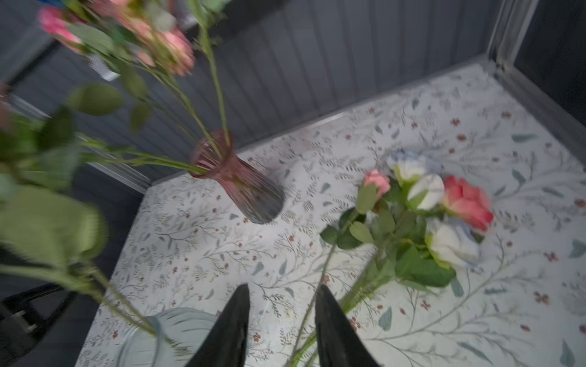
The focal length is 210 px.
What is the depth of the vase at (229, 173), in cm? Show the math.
True span ≈ 21.8 cm
Opposite edges: (200, 141), (271, 220)
Span in pixels = √((271 − 200)² + (220 − 141)²) = 106 px
Depth = focal length × true span / span in pixels = 210 × 21.8 / 106 = 43.2 cm
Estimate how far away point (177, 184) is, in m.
0.761
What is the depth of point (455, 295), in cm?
29.4
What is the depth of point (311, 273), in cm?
39.7
